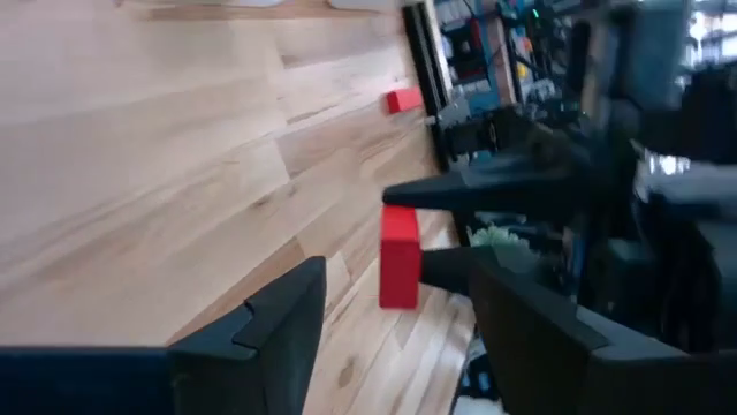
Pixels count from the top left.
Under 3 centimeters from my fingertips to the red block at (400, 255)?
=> No.
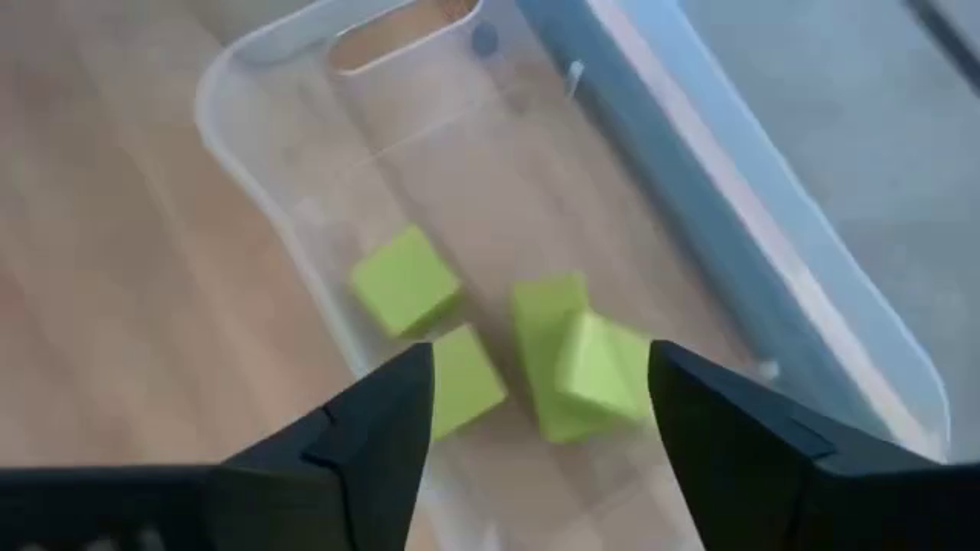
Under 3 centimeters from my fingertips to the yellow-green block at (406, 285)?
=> No.
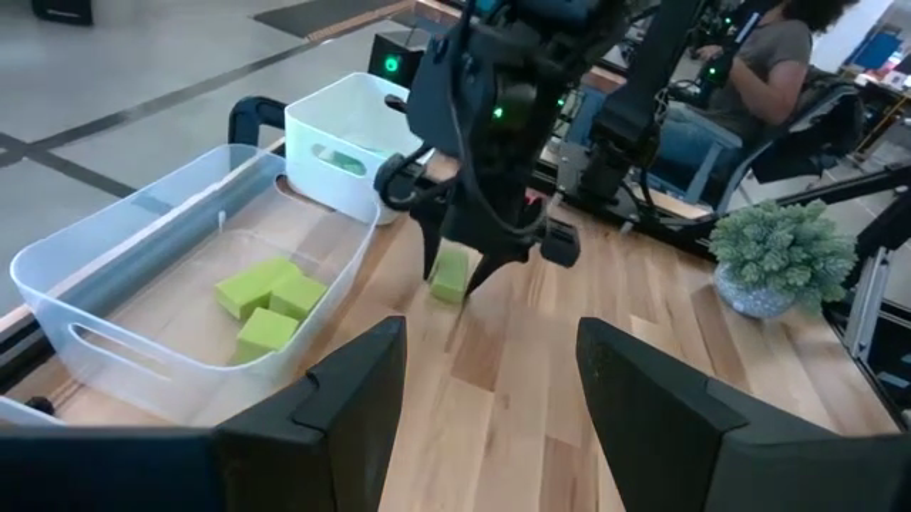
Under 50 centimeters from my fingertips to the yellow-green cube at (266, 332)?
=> Yes.
